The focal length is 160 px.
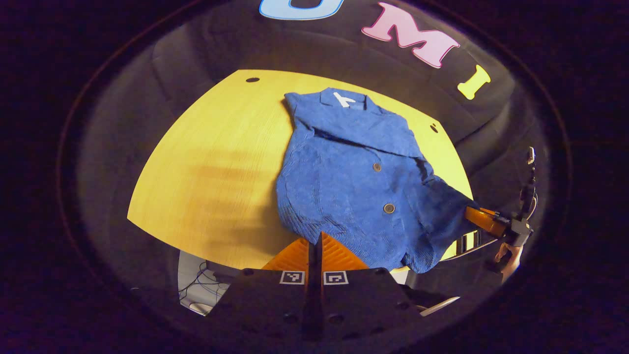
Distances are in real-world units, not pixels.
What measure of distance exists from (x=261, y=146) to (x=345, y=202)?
216mm

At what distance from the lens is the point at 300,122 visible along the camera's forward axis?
0.340 meters

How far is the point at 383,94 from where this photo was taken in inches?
21.77

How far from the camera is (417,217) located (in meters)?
0.273

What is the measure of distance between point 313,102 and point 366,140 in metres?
0.202

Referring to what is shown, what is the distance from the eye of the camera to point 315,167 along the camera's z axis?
0.298 m

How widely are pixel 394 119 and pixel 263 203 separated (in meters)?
0.458

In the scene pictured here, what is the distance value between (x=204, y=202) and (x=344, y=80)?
2.245 feet

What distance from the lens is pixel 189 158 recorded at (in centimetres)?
27.8

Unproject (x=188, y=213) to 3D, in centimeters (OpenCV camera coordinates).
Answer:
(-24.1, 6.9, 22.6)

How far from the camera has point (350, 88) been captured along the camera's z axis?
1.703ft

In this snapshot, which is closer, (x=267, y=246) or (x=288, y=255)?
(x=288, y=255)

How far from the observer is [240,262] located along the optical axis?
20.7 centimetres

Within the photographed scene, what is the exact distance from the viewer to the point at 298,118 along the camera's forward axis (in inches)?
13.43

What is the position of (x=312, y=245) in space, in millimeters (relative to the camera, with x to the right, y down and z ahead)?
(-1, 62, 125)

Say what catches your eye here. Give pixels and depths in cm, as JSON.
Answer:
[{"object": "yellow wooden table", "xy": [211, 162], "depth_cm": 28.2}, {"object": "blue corduroy jacket", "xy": [354, 182], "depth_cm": 30.0}]

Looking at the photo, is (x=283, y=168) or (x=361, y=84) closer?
(x=283, y=168)
